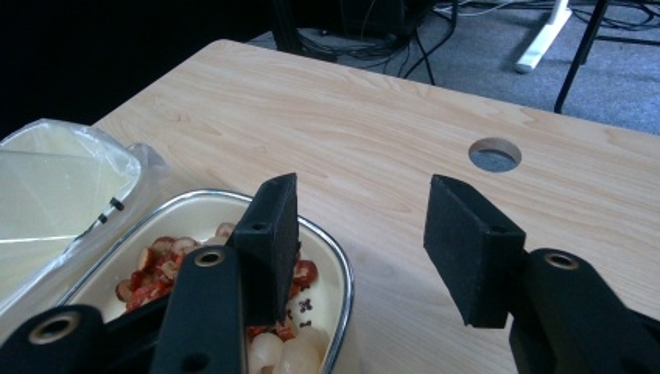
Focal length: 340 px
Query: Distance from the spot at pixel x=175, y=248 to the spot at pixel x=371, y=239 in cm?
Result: 17.2
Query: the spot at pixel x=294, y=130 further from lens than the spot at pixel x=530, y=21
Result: no
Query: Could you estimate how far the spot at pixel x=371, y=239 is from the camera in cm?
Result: 30.8
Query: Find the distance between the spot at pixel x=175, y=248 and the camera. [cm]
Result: 19.1
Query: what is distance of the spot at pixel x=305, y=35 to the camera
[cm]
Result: 178.0
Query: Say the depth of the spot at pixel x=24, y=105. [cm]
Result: 88.0
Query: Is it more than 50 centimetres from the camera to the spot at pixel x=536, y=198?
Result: no
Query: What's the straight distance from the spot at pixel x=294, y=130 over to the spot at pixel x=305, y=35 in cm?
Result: 153.7
